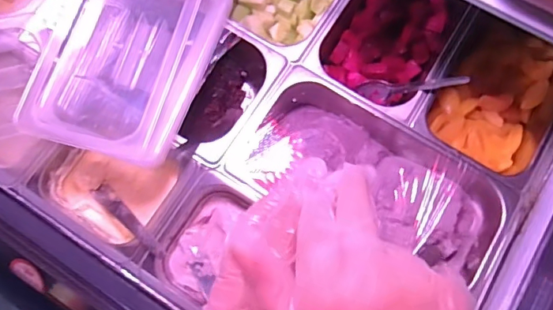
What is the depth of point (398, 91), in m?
0.618
